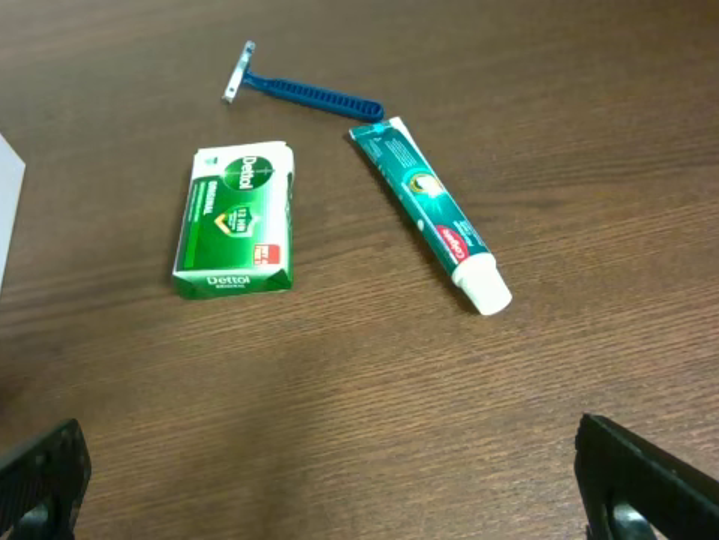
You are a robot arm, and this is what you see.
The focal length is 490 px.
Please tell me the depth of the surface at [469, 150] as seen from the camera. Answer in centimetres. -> 30.4 cm
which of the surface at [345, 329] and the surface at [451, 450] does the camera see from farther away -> the surface at [345, 329]
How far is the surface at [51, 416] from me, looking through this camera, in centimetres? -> 21.7 cm
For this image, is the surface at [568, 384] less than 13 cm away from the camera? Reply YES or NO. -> NO
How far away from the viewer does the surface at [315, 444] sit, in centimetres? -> 20.8 cm
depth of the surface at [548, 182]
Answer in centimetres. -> 28.8 cm
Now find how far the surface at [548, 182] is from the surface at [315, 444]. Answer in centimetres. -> 19.5 cm
